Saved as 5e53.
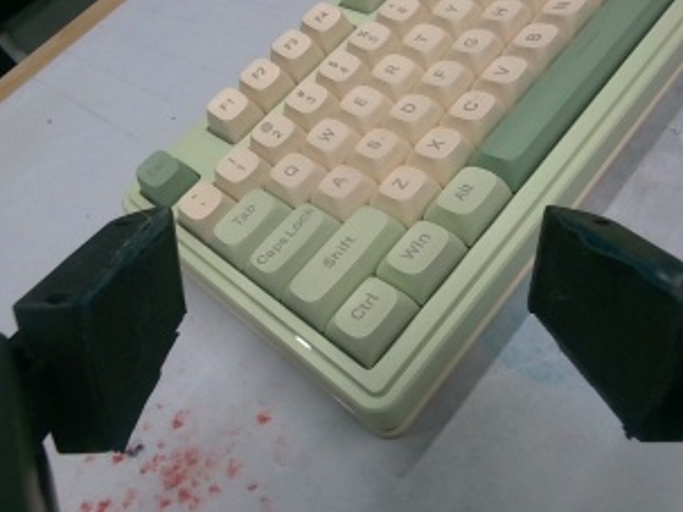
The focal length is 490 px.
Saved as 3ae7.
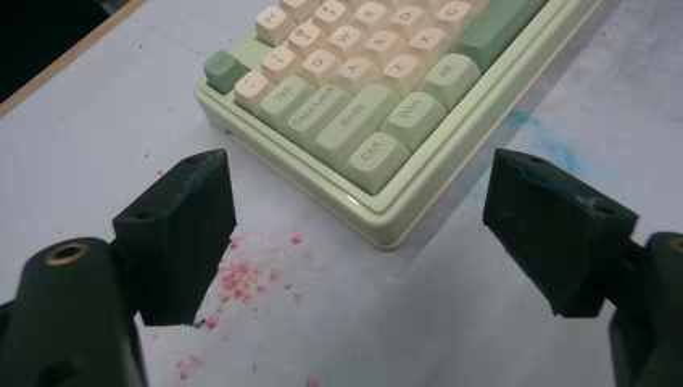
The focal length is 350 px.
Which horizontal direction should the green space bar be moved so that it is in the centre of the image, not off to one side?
left
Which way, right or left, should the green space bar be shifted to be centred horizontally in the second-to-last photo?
left
